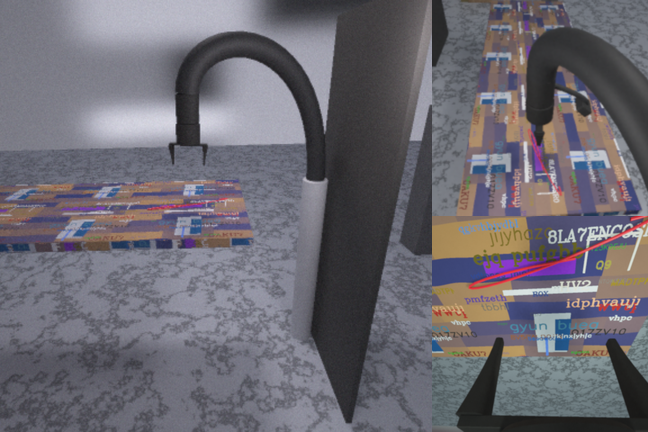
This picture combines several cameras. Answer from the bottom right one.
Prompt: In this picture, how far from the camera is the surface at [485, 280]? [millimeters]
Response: It's about 238 mm away.

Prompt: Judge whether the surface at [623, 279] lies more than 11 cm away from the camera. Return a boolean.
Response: true

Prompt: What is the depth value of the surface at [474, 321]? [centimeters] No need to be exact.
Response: Roughly 31 cm from the viewpoint.

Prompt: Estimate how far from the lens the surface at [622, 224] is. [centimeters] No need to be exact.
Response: It's roughly 19 cm from the lens.

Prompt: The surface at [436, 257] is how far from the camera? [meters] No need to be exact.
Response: The camera is 0.22 m from the surface at [436, 257].

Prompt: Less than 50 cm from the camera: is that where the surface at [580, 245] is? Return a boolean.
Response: true

